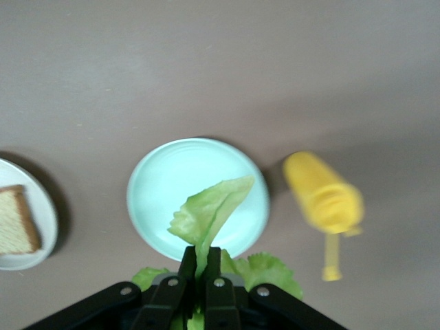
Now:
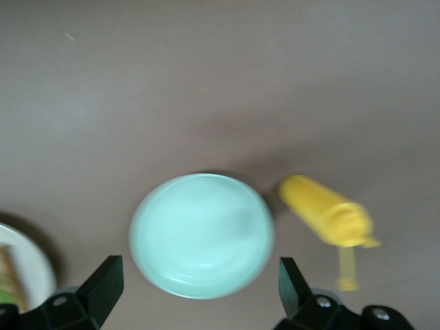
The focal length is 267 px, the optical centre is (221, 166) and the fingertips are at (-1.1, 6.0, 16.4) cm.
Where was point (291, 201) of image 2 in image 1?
[290, 179]
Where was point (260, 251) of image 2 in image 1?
[254, 227]
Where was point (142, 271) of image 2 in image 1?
[136, 228]
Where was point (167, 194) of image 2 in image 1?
[165, 155]
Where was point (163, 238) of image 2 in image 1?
[158, 199]
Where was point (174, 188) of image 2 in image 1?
[173, 149]
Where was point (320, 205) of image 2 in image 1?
[313, 183]
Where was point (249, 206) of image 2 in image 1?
[246, 178]
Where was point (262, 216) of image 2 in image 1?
[259, 191]
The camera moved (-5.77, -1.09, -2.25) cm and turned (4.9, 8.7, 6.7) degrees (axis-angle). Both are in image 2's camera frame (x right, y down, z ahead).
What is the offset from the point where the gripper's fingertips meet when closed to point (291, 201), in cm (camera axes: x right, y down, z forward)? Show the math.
Same point in image 1: (290, 179)
Lens distortion: small
Corrected for the turn = (290, 179) rotated by (-4.9, -8.7, -6.7) degrees = (251, 196)
Parallax in x = 251 − 291 = -40 px
Pixels from centre = 251 − 221 = 30 px
Depth = (focal length × move right − pixels from centre × move ahead) / parallax = (267 × (-5.77) − 30 × (-2.25)) / (-40) = (-1540.59 − (-67.5)) / (-40) = -1473.09 / (-40) = 36.8 cm
Right of the camera = (x − centre x) × depth / focal length = (291 − 221) × 36.8 / 267 = 9.6 cm
Down from the camera = (y − centre y) × depth / focal length = (201 − 166) × 36.8 / 267 = 4.8 cm
Offset = (right, down, depth) − fingertips = (9.6, 4.8, 36.8) − (-1.1, 6.0, 16.4) = (10.7, -1.2, 20.4) cm
Between the fingers? no
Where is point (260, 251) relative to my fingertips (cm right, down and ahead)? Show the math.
Same point in image 1: (254, 227)
Lens distortion: small
Corrected for the turn = (254, 227) rotated by (-4.9, -8.7, -6.7) degrees = (222, 249)
Parallax in x = 222 − 260 = -38 px
Pixels from centre = 222 − 221 = 1 px
Depth = (focal length × move right − pixels from centre × move ahead) / parallax = (267 × (-5.77) − 1 × (-2.25)) / (-38) = (-1540.59 − (-2.25)) / (-38) = -1538.34 / (-38) = 40.5 cm
Right of the camera = (x − centre x) × depth / focal length = (260 − 221) × 40.5 / 267 = 5.9 cm
Down from the camera = (y − centre y) × depth / focal length = (251 − 166) × 40.5 / 267 = 12.9 cm
Offset = (right, down, depth) − fingertips = (5.9, 12.9, 40.5) − (-1.1, 6.0, 16.4) = (7.0, 6.9, 24.1) cm
Between the fingers? no
